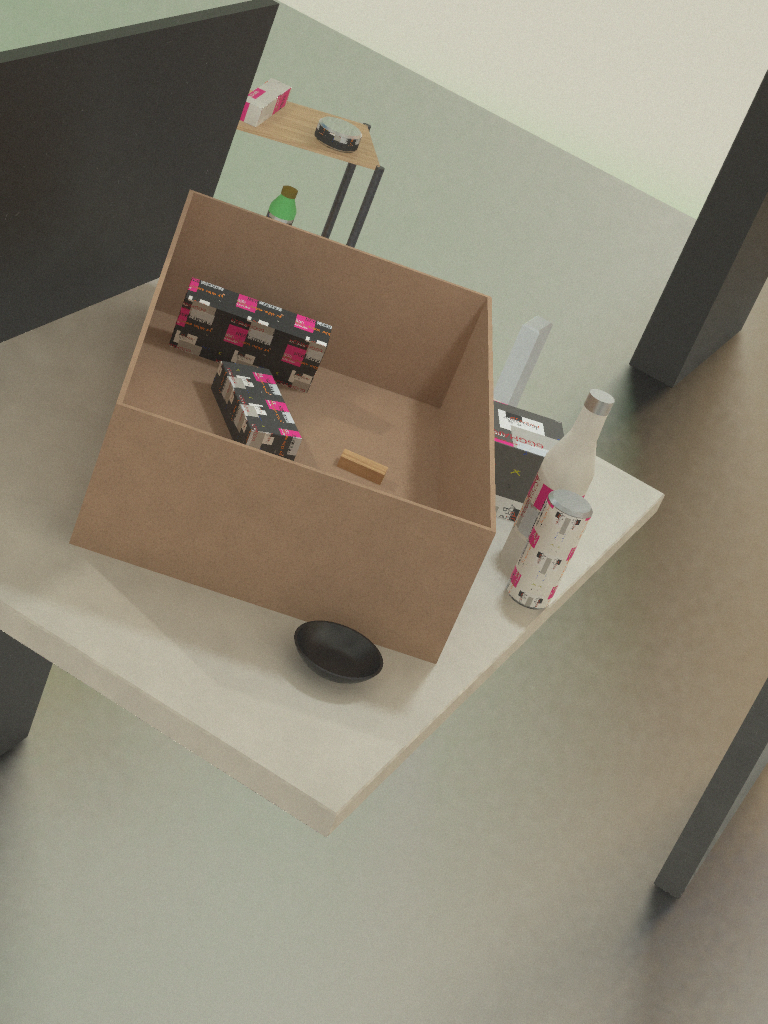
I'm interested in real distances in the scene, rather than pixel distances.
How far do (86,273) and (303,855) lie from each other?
1.13 meters

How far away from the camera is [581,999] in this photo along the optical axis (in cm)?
326.4

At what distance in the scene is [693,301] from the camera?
5.41 metres

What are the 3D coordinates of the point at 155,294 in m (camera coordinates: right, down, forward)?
(-0.250, -0.238, 2.255)

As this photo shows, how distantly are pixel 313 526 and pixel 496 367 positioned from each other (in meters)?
3.19

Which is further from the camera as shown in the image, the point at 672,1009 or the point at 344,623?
the point at 672,1009

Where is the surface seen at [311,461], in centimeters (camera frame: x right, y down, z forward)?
(-8.5, -5.9, 242.2)

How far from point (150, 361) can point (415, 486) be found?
13.99 inches

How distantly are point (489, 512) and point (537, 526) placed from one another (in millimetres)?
185

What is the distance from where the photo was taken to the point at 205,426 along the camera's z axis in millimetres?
2402

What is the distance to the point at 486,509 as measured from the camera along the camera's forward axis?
2.13 metres

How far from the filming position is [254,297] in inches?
102.44

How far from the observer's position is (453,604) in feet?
6.94

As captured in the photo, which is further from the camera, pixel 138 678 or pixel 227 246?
pixel 227 246

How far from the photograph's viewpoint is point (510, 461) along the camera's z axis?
2.44m

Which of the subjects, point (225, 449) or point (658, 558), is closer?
point (225, 449)

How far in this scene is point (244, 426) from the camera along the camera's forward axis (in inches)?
93.24
